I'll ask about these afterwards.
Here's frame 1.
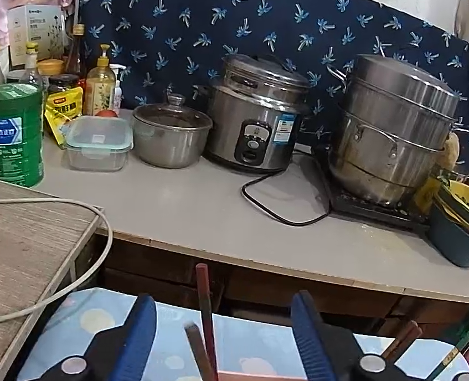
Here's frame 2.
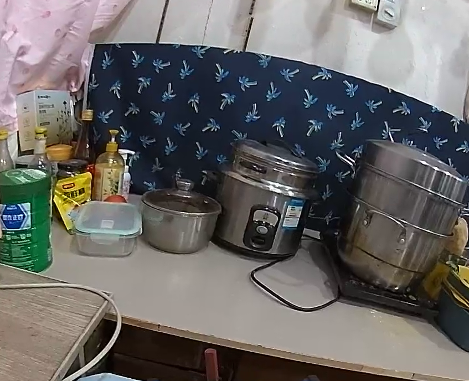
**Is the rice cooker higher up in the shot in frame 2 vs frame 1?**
no

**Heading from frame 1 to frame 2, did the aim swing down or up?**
up

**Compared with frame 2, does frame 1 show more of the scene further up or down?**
down

